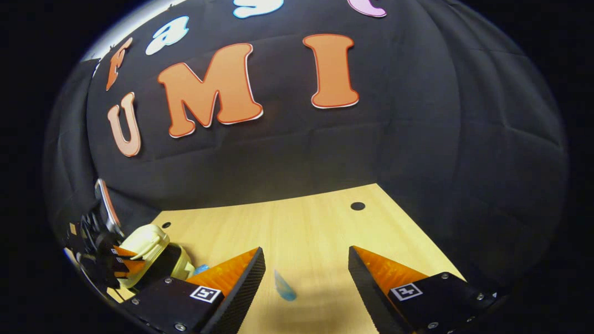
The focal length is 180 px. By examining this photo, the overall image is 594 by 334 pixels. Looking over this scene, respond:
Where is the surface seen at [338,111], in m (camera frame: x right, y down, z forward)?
(0.137, -0.214, 0.560)

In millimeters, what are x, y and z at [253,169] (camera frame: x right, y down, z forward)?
(-160, 11, 641)

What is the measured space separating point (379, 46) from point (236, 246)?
0.92 meters

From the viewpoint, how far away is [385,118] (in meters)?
0.58

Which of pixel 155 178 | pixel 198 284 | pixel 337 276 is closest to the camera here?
pixel 198 284

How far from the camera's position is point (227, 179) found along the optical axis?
0.65 metres

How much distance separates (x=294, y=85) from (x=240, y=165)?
368 millimetres

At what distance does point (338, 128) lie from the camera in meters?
0.59

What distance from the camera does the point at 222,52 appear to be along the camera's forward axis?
0.42 m

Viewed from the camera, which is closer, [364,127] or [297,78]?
[297,78]

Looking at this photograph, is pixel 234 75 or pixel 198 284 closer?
pixel 198 284

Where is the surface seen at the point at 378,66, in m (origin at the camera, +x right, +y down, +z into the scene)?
(0.282, -0.403, 0.483)

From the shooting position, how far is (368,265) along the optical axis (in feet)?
0.34

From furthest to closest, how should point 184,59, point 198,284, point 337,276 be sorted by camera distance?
point 184,59 > point 337,276 > point 198,284

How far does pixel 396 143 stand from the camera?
62.8 centimetres

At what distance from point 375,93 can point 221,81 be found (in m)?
0.52

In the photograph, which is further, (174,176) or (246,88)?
(174,176)

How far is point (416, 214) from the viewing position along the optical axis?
2.439ft

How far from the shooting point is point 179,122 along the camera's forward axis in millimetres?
514

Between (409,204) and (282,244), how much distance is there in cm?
66.7

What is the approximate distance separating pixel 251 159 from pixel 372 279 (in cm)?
58.6

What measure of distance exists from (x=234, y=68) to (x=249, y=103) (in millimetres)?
144

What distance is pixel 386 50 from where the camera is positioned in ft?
1.47
